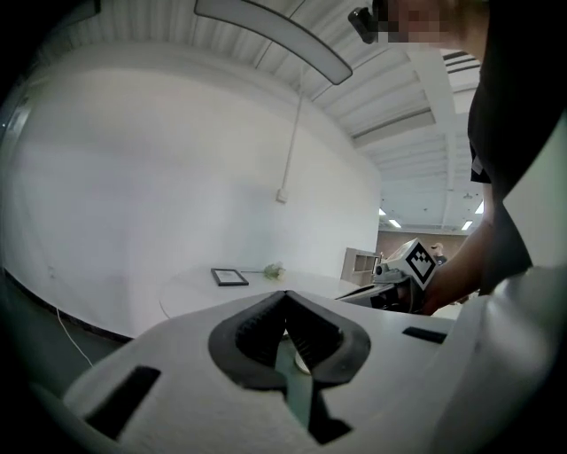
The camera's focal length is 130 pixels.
How much farther the surface at (x=351, y=158) is than the surface at (x=330, y=208) from the camera: 0.24 meters.
The Euclidean distance from the surface at (x=239, y=278) to the surface at (x=271, y=109) measures 1.36 meters.
The depth of the surface at (x=250, y=228) is 0.93 meters.
Seen from the camera, the surface at (x=239, y=278) lies at a depth of 0.68 meters.
Between the surface at (x=392, y=210) and the surface at (x=271, y=109), the one lying at greater depth is the surface at (x=392, y=210).
The z-distance from the camera to the surface at (x=390, y=251) is 4.91 meters.
The straight-line distance between the surface at (x=392, y=210) and the surface at (x=330, y=208) is 4.27 meters.
